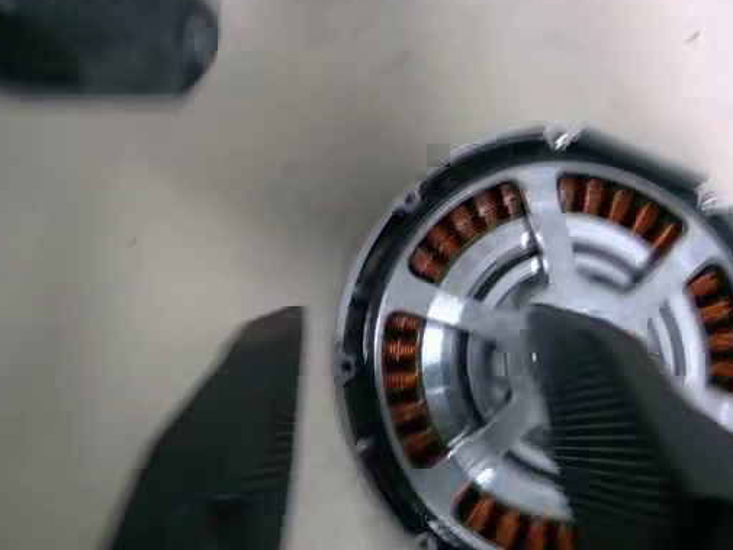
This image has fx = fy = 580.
point (x=562, y=52) observed depth: 0.152 m
depth diff the motor housing located at (x=468, y=221) - point (x=198, y=42): 0.053 m
camera distance point (x=266, y=200) minus point (x=662, y=418): 0.070 m
point (x=381, y=83) to the silver spoked rotor located at (x=473, y=333) depth separation: 0.029 m
point (x=530, y=540) observed depth: 0.110 m
